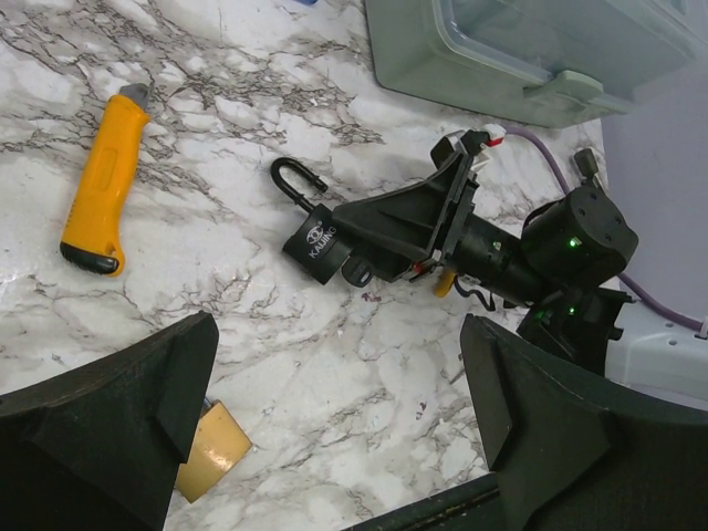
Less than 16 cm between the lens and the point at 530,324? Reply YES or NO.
NO

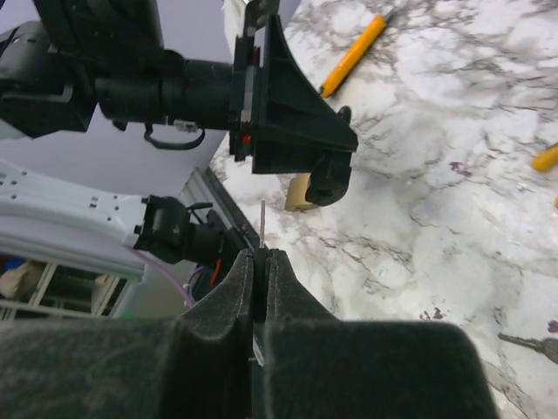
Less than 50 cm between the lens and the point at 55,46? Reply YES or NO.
YES

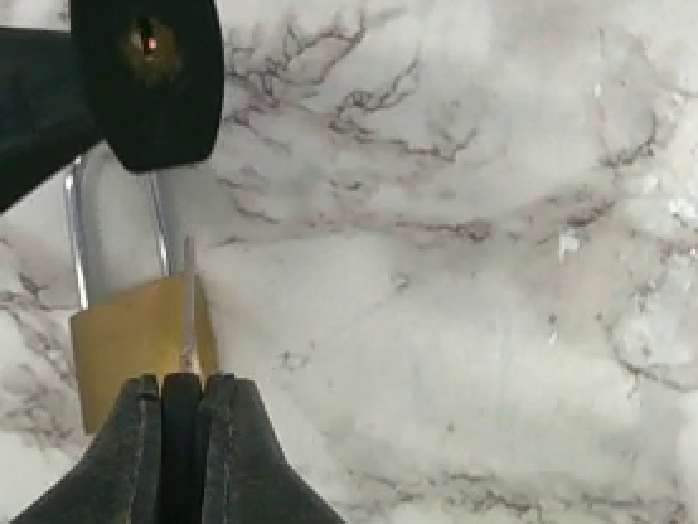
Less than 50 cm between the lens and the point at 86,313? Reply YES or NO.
YES

